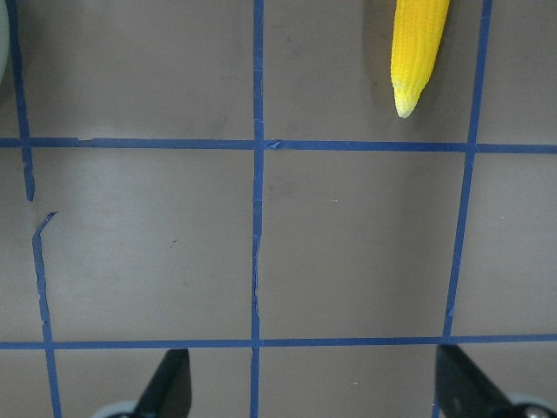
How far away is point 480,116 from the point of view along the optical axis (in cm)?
44.3

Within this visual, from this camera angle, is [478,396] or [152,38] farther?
[152,38]

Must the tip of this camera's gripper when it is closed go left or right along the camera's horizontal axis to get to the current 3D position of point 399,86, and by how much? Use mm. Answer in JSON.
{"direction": "right", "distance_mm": 107}

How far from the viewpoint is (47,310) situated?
0.47 m

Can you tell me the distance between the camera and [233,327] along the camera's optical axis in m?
0.49

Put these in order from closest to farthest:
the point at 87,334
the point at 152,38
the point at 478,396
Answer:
the point at 478,396
the point at 152,38
the point at 87,334

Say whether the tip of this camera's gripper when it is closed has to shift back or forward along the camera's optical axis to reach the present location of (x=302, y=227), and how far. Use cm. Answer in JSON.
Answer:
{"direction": "forward", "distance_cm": 30.2}

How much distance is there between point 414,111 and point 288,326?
288mm

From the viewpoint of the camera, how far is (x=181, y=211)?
44.9cm

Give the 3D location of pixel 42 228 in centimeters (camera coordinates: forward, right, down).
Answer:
(44.5, -26.2, 2.0)

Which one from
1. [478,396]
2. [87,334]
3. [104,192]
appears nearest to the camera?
[478,396]

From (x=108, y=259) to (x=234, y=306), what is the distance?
154 mm

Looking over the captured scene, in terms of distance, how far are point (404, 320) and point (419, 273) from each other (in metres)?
0.06

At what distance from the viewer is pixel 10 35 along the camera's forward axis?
0.40 meters

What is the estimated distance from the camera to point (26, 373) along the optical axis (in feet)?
1.59

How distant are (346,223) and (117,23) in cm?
31.8

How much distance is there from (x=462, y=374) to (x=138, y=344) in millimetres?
441

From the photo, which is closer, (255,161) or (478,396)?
(478,396)

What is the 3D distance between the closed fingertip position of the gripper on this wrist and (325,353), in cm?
36.7

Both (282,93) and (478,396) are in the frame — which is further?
(282,93)

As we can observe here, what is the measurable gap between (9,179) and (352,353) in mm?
441

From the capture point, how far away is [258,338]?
493 millimetres

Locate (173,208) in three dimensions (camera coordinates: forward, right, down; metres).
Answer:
(0.448, -0.118, -0.002)

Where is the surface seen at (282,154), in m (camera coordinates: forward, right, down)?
(0.441, 0.003, -0.061)

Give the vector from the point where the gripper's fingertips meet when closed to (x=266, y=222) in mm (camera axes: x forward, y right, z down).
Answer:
(298, -27, -44)

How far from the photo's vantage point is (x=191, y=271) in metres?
0.47

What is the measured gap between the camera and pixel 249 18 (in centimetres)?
40.5
